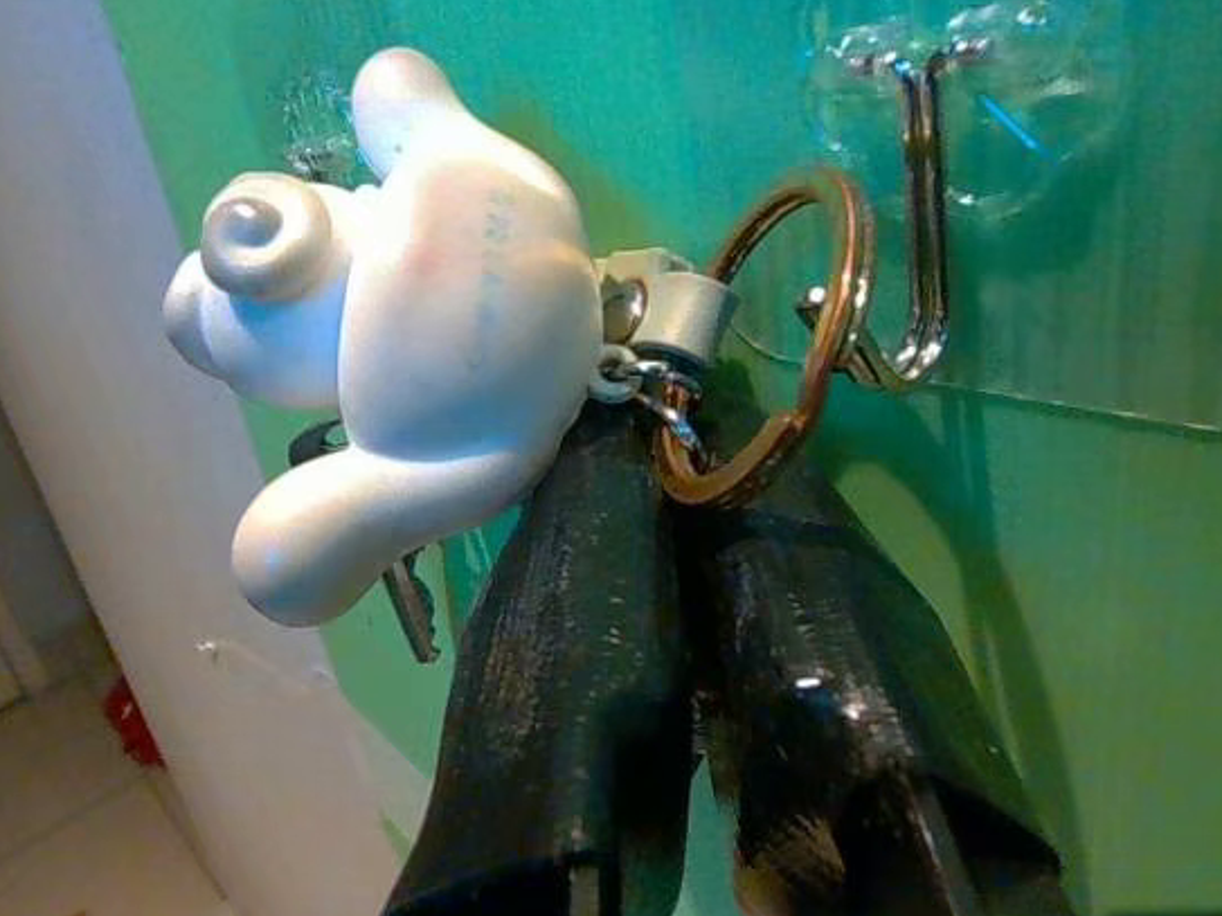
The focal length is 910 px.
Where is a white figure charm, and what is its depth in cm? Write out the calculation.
Position in the image: (426, 302)
Opposite edges: (228, 188), (508, 505)
Size in the image = √((508 - 228)² + (505 - 188)²) = 423 px
Physical size ≈ 3.7 cm
Distance from the camera = focal length × physical size / size in the image = 910 × 3.7 / 423 = 8.0 cm
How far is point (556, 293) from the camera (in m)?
0.082
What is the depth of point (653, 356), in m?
0.089
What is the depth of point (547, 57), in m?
0.109
